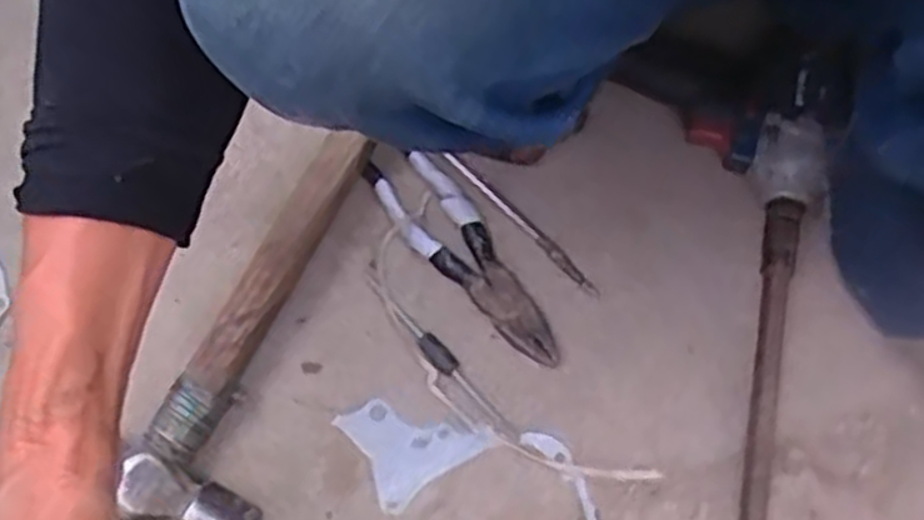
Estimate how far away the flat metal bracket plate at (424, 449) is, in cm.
59.3
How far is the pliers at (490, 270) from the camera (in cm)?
62.2
